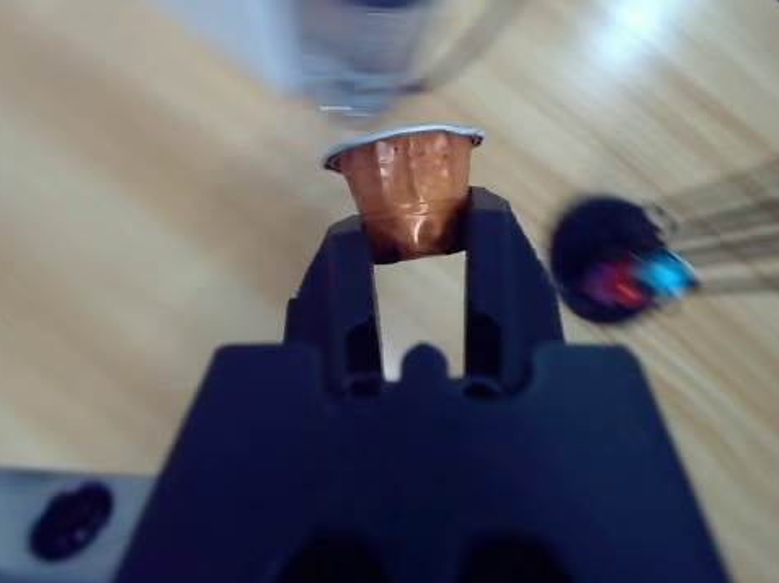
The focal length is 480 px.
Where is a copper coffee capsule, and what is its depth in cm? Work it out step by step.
Location: (404, 175)
Edge pixels: (400, 130), (420, 256)
Apparent span = sqrt((420 - 400)^2 + (256 - 130)^2) = 128 px
True span ≈ 2.8 cm
Depth = focal length * true span / apparent span = 480 * 2.8 / 128 = 10.5 cm
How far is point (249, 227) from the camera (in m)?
0.356
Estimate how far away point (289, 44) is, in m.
0.302
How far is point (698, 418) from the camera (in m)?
0.411
